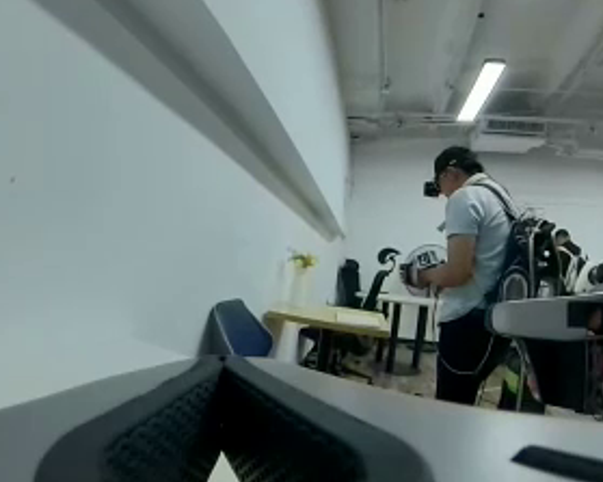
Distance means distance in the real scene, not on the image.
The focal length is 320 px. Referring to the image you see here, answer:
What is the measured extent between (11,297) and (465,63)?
15.538 ft

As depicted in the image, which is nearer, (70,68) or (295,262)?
(70,68)

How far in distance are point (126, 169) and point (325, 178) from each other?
1939 millimetres

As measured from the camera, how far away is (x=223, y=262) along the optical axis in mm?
1183

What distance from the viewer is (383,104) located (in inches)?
172.27

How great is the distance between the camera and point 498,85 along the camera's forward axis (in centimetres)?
410.4

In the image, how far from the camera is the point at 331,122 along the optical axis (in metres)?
2.79

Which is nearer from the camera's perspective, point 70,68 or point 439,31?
point 70,68

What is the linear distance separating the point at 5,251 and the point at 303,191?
203.8 cm

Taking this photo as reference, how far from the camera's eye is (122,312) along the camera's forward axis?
0.65 m

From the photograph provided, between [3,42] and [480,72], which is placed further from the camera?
[480,72]

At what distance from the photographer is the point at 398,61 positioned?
362.0 cm

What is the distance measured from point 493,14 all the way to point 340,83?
1.89 meters

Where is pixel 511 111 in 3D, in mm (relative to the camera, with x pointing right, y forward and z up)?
(3150, 4368, 1751)

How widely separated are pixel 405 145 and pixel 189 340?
16.303ft

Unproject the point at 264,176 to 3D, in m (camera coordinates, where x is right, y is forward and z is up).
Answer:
(-0.177, 1.602, 0.322)

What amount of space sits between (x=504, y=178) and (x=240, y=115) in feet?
16.75

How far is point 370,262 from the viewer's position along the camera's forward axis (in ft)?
16.52

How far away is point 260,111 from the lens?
43.11 inches

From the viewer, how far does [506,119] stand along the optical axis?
4.23 m

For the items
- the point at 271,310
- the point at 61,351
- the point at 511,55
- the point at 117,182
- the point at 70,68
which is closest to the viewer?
the point at 70,68

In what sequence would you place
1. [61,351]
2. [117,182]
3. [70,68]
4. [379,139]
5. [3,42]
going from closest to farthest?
[3,42]
[70,68]
[61,351]
[117,182]
[379,139]

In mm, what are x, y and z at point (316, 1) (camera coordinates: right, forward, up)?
(191, 2012, 1710)
